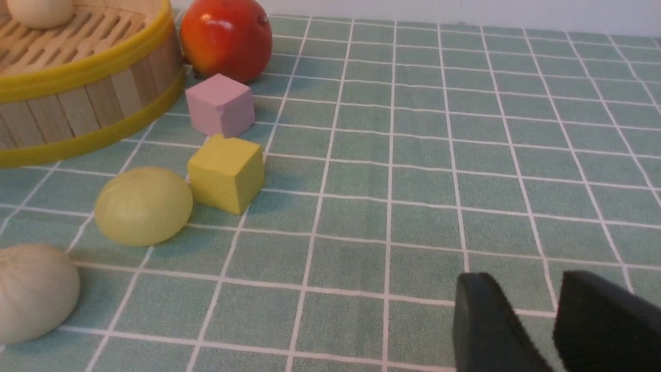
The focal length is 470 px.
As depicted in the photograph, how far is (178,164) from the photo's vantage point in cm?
34.4

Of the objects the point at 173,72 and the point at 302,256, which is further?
the point at 173,72

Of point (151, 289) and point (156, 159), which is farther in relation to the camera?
point (156, 159)

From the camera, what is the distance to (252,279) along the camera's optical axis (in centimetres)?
27.2

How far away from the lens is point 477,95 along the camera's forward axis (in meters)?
0.43

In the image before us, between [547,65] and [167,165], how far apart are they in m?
0.37

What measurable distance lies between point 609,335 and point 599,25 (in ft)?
1.75

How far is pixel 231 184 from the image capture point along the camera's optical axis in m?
0.29

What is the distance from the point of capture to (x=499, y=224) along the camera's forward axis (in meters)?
0.31

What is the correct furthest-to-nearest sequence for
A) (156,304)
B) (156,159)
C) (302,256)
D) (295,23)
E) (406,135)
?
1. (295,23)
2. (406,135)
3. (156,159)
4. (302,256)
5. (156,304)

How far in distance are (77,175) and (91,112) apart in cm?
4.6

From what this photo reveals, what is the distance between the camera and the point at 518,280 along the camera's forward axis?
0.28 meters

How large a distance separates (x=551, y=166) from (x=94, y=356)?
325mm

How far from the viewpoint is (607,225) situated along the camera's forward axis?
1.033ft

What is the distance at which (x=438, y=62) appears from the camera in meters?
0.47

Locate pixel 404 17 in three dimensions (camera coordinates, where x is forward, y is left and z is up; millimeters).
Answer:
(533, -72, 201)

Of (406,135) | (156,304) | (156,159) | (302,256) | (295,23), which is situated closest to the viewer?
(156,304)

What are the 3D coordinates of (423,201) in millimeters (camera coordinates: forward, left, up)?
(325, -58, -5)

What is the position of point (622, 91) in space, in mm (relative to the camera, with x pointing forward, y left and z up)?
(440, -263, 96)

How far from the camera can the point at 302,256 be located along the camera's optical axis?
287mm

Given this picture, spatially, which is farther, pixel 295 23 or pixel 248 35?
pixel 295 23

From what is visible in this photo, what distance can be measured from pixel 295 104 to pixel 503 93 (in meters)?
0.19

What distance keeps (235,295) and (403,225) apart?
116mm
